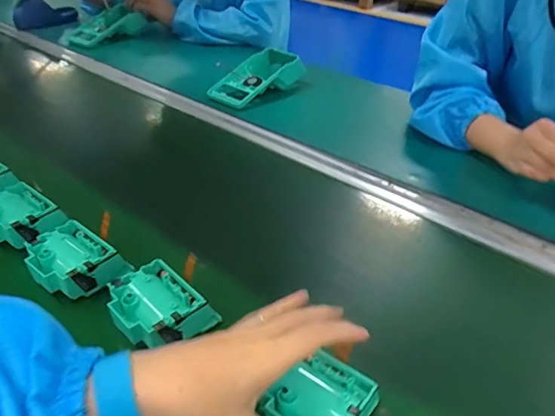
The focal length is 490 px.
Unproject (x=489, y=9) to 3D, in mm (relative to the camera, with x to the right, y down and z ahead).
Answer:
(305, -285, 705)

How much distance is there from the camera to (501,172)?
0.674 m

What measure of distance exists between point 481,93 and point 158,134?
81.2 centimetres

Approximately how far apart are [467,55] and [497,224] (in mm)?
296

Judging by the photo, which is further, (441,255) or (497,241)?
(441,255)

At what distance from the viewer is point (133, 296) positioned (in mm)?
430

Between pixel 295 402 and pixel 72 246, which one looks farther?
pixel 72 246

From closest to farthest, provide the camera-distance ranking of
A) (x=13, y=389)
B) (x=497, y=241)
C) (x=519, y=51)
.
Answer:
(x=13, y=389)
(x=497, y=241)
(x=519, y=51)

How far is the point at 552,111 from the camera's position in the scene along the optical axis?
70.5 cm

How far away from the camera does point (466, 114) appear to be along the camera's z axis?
2.322 feet

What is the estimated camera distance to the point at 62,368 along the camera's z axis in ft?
0.880

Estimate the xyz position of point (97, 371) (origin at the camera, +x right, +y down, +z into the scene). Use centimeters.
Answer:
(-10.2, 9.3, 27.8)

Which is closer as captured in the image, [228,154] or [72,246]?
[72,246]

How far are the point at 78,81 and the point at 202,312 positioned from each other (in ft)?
3.519

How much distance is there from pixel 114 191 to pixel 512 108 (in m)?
0.923

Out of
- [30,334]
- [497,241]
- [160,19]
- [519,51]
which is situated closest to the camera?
[30,334]

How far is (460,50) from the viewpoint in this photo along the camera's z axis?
0.742 meters

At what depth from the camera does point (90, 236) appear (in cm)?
51.2

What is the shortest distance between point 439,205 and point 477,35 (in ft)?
0.941

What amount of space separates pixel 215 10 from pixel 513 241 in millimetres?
904

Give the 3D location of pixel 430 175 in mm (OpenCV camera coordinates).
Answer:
(234, -50, 747)

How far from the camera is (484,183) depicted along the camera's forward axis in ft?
2.263

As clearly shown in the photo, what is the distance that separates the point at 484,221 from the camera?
0.586m
